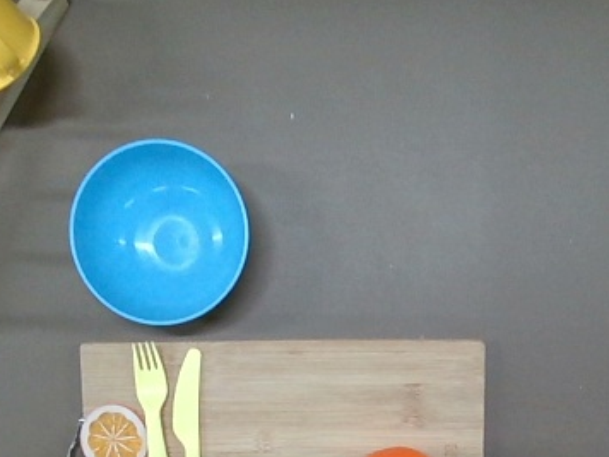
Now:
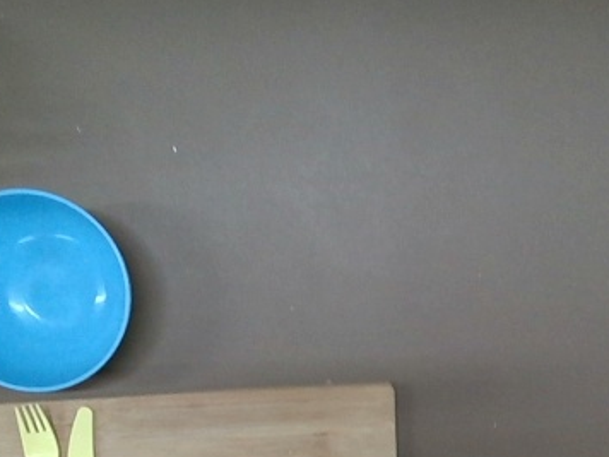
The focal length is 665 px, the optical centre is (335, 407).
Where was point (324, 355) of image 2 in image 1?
[419, 311]
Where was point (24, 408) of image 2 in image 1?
[140, 346]
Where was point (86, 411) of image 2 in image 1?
[195, 353]
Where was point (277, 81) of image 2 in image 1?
[390, 57]
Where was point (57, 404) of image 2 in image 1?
[169, 345]
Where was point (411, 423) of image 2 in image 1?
[499, 381]
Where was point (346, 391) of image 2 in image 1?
[439, 344]
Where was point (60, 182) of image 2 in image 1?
[188, 143]
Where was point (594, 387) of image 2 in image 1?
out of view
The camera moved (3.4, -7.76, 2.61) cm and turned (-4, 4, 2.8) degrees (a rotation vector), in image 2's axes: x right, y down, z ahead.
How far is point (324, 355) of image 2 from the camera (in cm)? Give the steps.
Same point in image 1: (419, 311)
Lens distortion: small
Without the rotation = (419, 311) rotated by (4, -4, -2.8) degrees = (367, 261)
Disparity in y = 261 - 355 = -94 px
Pixels from centre = 261 - 407 = -146 px
Depth = (focal length × move down - pixels from centre × move ahead) / disparity = (665 × (-7.76) - (-146) × 2.61) / (-94) = (-5160.4 - (-381.06)) / (-94) = -4779.34 / (-94) = 50.8 cm
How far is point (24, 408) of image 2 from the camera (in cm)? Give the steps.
Same point in image 1: (140, 346)
Lens distortion: small
Without the rotation = (140, 346) rotated by (4, -4, -2.8) degrees = (83, 308)
Disparity in y = 308 - 408 = -100 px
Pixels from centre = 308 - 407 = -99 px
Depth = (focal length × move down - pixels from centre × move ahead) / disparity = (665 × (-7.76) - (-99) × 2.61) / (-100) = (-5160.4 - (-258.39)) / (-100) = -4902.01 / (-100) = 49.0 cm
